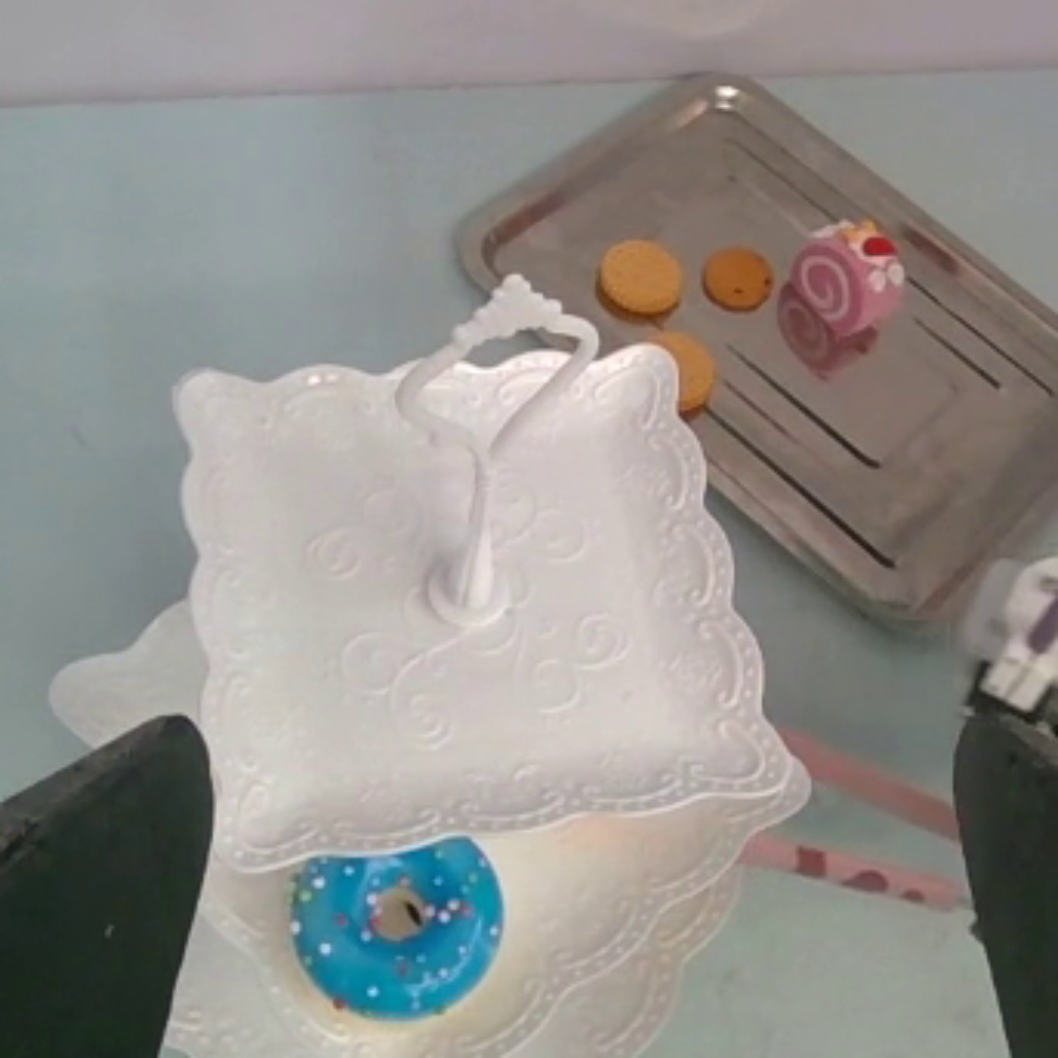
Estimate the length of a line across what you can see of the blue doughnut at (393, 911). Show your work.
Physical span ≈ 6.3 cm
Edge pixels: (296, 949), (500, 918)
Apparent span = √((500 − 296)² + (949 − 918)²) = 206 px
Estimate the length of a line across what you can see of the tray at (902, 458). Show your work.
Physical span ≈ 34.9 cm
Edge pixels: (573, 152), (1035, 522)
Apparent span = √((1035 − 573)² + (522 − 152)²) = 592 px
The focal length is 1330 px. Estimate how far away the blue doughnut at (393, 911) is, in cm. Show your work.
Depth = focal length × physical span / apparent span = 1330 × 6.3 / 206 = 40.7 cm
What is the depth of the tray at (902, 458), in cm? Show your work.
Depth = focal length × physical span / apparent span = 1330 × 34.9 / 592 = 78.4 cm
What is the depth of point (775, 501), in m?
0.715
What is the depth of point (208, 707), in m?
0.334
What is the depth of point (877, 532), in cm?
71.6
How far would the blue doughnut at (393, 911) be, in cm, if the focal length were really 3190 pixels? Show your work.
Depth = focal length × physical span / apparent span = 3190 × 6.3 / 206 = 97.6 cm
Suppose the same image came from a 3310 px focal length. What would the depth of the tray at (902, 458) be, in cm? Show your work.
Depth = focal length × physical span / apparent span = 3310 × 34.9 / 592 = 195.1 cm
